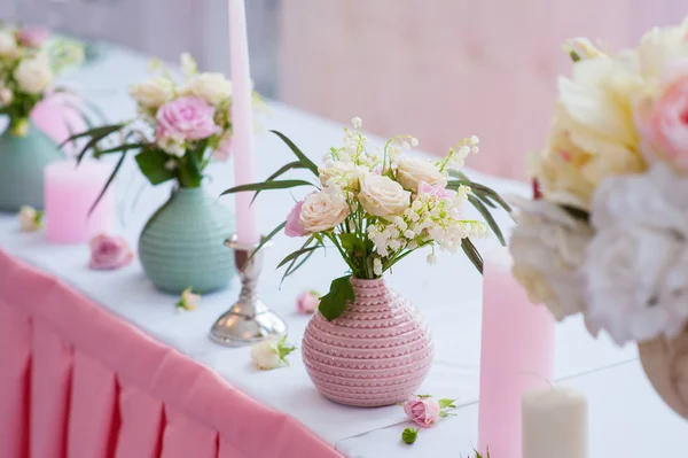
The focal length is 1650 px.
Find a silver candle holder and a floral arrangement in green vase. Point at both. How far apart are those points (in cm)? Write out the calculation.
Silver candle holder: pixel (248, 304), depth ≈ 160.5 cm
Floral arrangement in green vase: pixel (178, 160), depth ≈ 172.1 cm
Difference in the image plane ≈ 16.6 cm
Depth difference = 172.1 − 160.5 = 11.6 cm
Distance = √(difference in the image plane² + depth difference²) = √(16.6² + 11.6²) = 20.3 cm
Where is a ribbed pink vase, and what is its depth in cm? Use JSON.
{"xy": [369, 349], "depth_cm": 139.8}
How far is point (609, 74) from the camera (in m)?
1.121
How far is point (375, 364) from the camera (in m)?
1.401
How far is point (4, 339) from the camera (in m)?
1.868
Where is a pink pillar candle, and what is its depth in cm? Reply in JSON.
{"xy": [76, 201], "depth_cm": 188.4}
